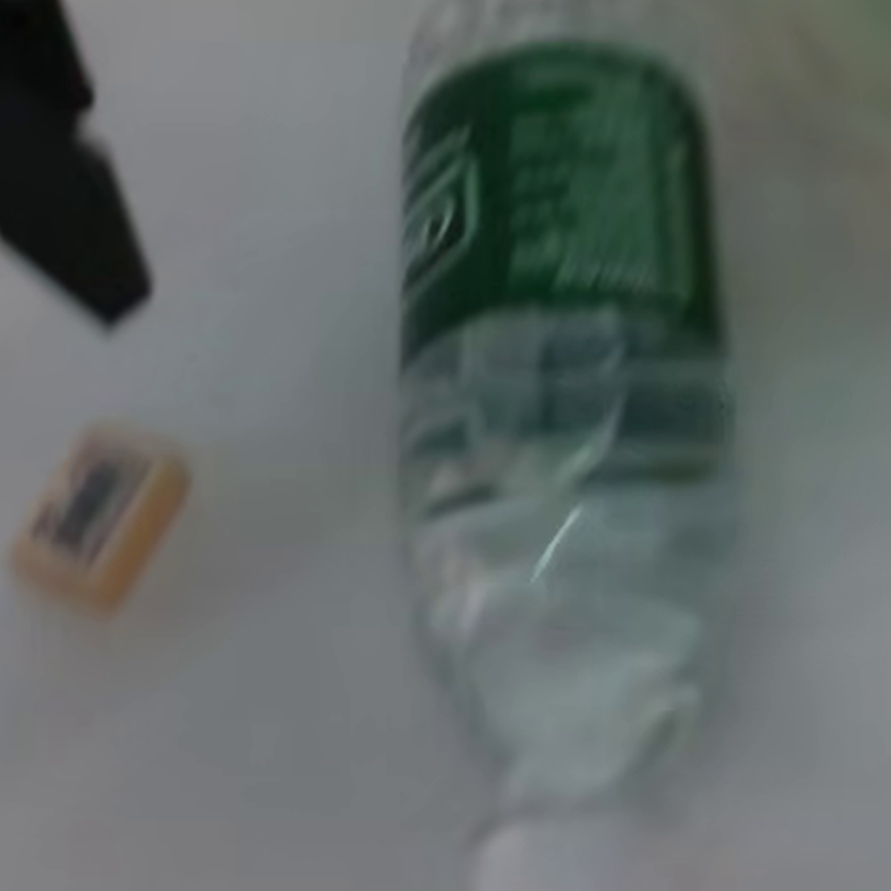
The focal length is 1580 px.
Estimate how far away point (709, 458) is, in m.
0.266
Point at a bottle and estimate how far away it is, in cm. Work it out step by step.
Position in the image: (565, 411)
Endpoints: (401, 453), (727, 453)
Span in pixels = 727 − 401 = 326 px
Actual span ≈ 5.6 cm
Distance = focal length × actual span / span in pixels = 1580 × 5.6 / 326 = 27.1 cm
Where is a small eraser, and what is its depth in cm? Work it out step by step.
Position in the image: (95, 529)
Endpoints: (54, 595), (151, 440)
Span in pixels = √((151 − 54)² + (595 − 440)²) = 183 px
Actual span ≈ 3.6 cm
Distance = focal length × actual span / span in pixels = 1580 × 3.6 / 183 = 31.1 cm
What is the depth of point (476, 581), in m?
0.264
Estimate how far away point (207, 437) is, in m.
0.332
